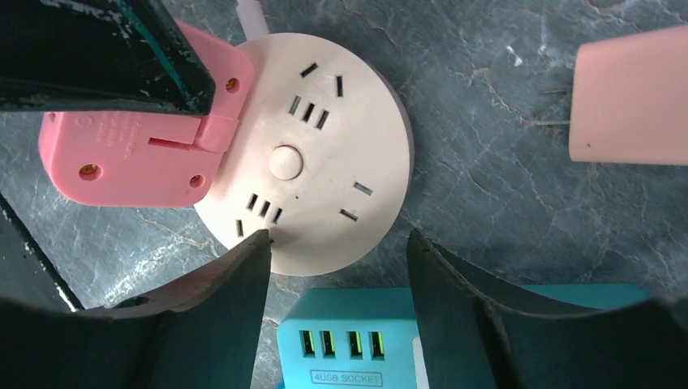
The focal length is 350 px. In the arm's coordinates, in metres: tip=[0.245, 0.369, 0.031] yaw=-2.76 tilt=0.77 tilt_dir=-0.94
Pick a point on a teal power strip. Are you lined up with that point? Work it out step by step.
Teal power strip: at (358, 340)
Where the gripper would land if it went straight down: (338, 235)
Offset right in the picture ≈ 0.010 m
Offset up in the picture ≈ -0.046 m
Picture right, in the arm's axes = (cos(yaw), sin(yaw)) = (cos(-2.76), sin(-2.76)) = (-0.928, -0.372)
Picture up, in the arm's axes = (-sin(yaw), cos(yaw)) = (0.372, -0.928)
Move = offset right × picture right + offset up × picture up = 0.010 × (-0.928, -0.372) + (-0.046) × (0.372, -0.928) = (-0.026, 0.039) m
New position = tip + move = (0.245, 0.369) + (-0.026, 0.039) = (0.219, 0.408) m
Length of the move = √((-0.026)² + 0.039²) = 0.047 m
Lined up (within 0.02 m)? 0.047 ≥ 0.02, so no
